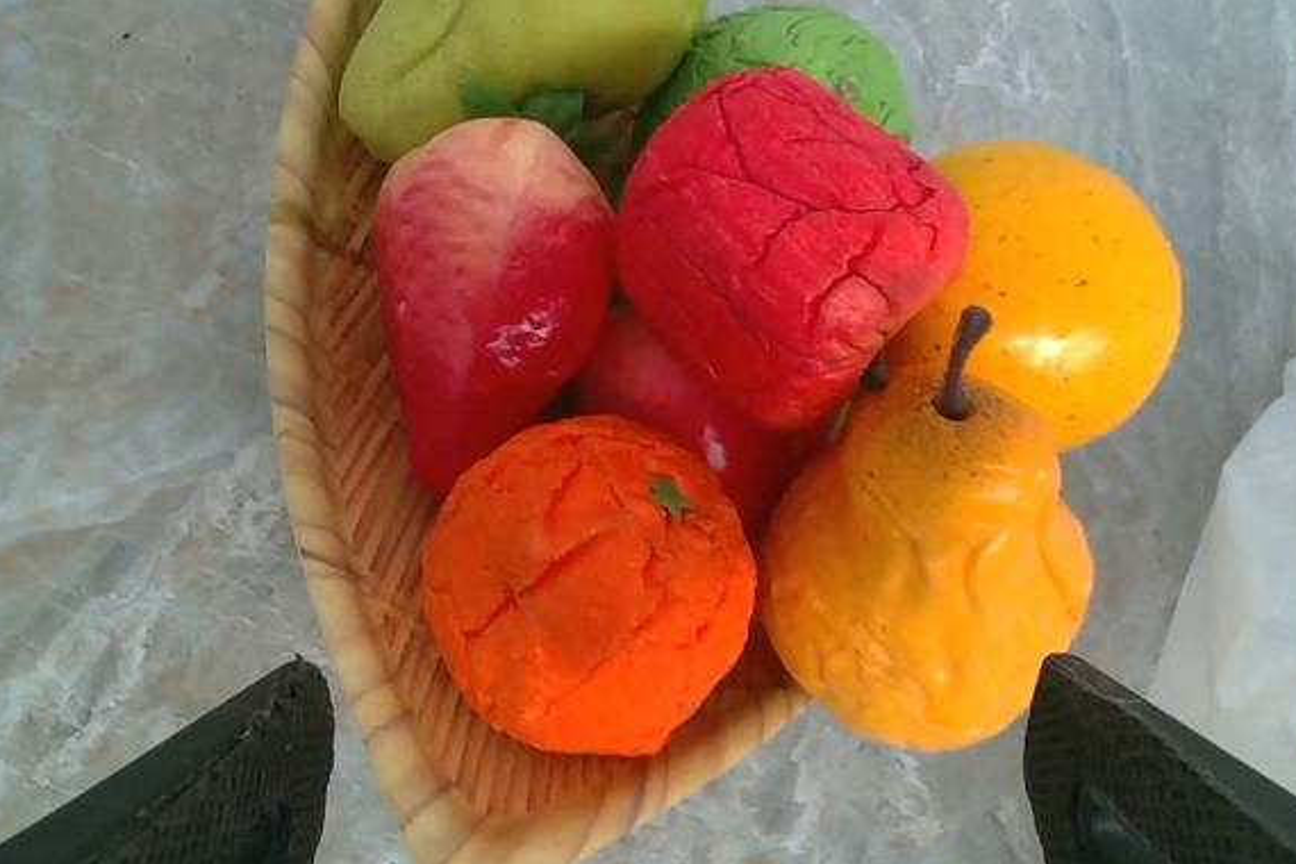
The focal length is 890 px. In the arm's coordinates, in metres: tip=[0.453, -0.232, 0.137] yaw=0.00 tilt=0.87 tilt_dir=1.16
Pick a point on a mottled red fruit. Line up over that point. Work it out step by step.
Mottled red fruit: at (785, 237)
Where the gripper would land: (528, 694)
Error right in the picture ~ 0.027 m
Error up in the picture ~ 0.070 m
Picture right, in the arm's axes = (cos(yaw), sin(yaw)) = (cos(0.00), sin(0.00)) = (1.000, 0.000)
Picture up, in the arm's axes = (-sin(yaw), cos(yaw)) = (0.000, 1.000)
Move = error right * picture right + error up * picture up = 0.027 * (1.000, 0.000) + 0.070 * (0.000, 1.000) = (0.027, 0.070) m
New position = tip + move = (0.453, -0.232) + (0.027, 0.070) = (0.480, -0.162) m
Distance to move = sqrt(0.027**2 + 0.070**2) = 0.075 m
Lined up before the move (within 0.02 m)? 0.075 >= 0.02, so no
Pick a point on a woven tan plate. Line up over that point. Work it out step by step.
Woven tan plate: at (496, 815)
Where the gripper would land: (528, 694)
Error right in the picture ~ -0.002 m
Error up in the picture ~ -0.019 m
Picture right, in the arm's axes = (cos(yaw), sin(yaw)) = (cos(0.00), sin(0.00)) = (1.000, 0.000)
Picture up, in the arm's axes = (-sin(yaw), cos(yaw)) = (0.000, 1.000)
Move = error right * picture right + error up * picture up = -0.002 * (1.000, 0.000) + (-0.019) * (0.000, 1.000) = (-0.002, -0.019) m
New position = tip + move = (0.453, -0.232) + (-0.002, -0.019) = (0.451, -0.251) m
Distance to move = sqrt((-0.002)**2 + (-0.019)**2) = 0.019 m
Lined up before the move (within 0.02 m)? 0.019 < 0.02, so yes
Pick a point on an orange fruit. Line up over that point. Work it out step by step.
Orange fruit: at (1072, 264)
Where the gripper would land: (528, 694)
Error right in the picture ~ 0.106 m
Error up in the picture ~ 0.086 m
Picture right, in the arm's axes = (cos(yaw), sin(yaw)) = (cos(0.00), sin(0.00)) = (1.000, 0.000)
Picture up, in the arm's axes = (-sin(yaw), cos(yaw)) = (0.000, 1.000)
Move = error right * picture right + error up * picture up = 0.106 * (1.000, 0.000) + 0.086 * (0.000, 1.000) = (0.106, 0.086) m
New position = tip + move = (0.453, -0.232) + (0.106, 0.086) = (0.559, -0.146) m
Distance to move = sqrt(0.106**2 + 0.086**2) = 0.136 m
Lined up before the move (within 0.02 m)? 0.136 >= 0.02, so no
